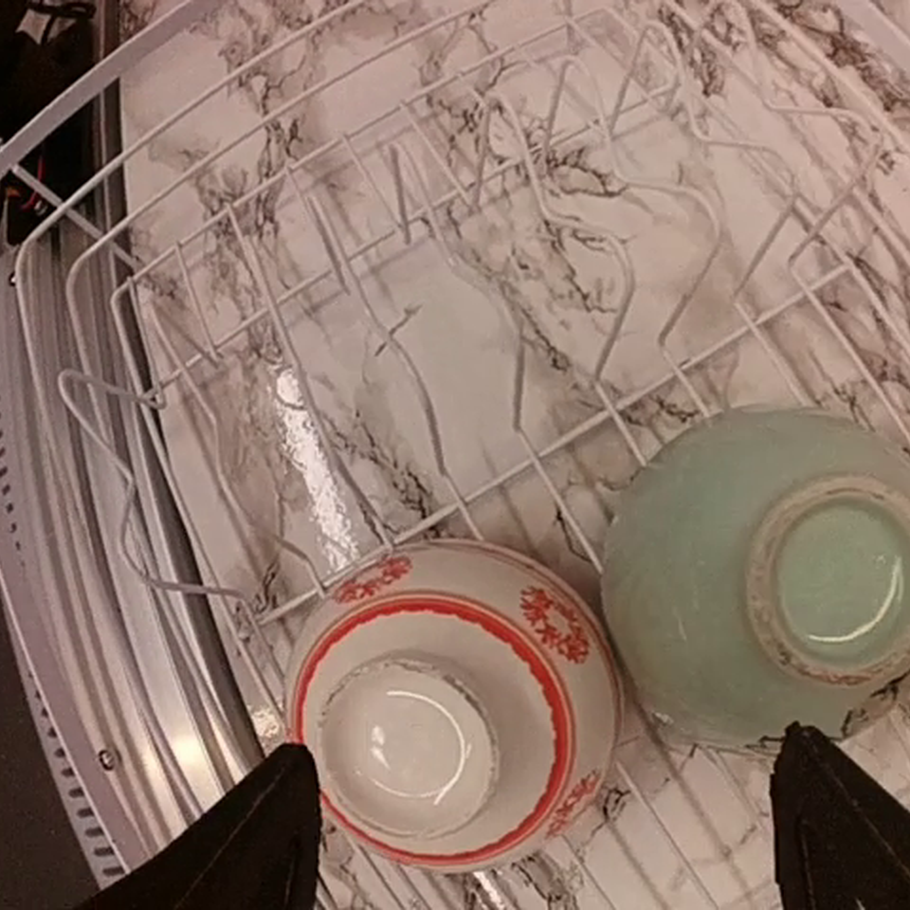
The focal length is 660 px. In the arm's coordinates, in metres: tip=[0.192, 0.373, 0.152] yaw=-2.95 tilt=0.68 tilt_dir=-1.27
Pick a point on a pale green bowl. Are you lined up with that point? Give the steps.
Pale green bowl: pixel (780, 548)
Spot straight below the gripper: (564, 704)
Offset right in the image ≈ 0.054 m
Offset up in the image ≈ 0.039 m
Image right, in the arm's axes = (cos(yaw), sin(yaw)) = (cos(-2.95), sin(-2.95)) = (-0.982, -0.190)
Image up, in the arm's axes = (-sin(yaw), cos(yaw)) = (0.190, -0.982)
Move = offset right · image right + offset up · image up = 0.054 · (-0.982, -0.190) + 0.039 · (0.190, -0.982) = (-0.046, -0.049) m
New position = tip + move = (0.192, 0.373) + (-0.046, -0.049) = (0.146, 0.324) m
Distance to move = √((-0.046)² + (-0.049)²) = 0.067 m
Lined up (within 0.02 m)? 0.067 ≥ 0.02, so no
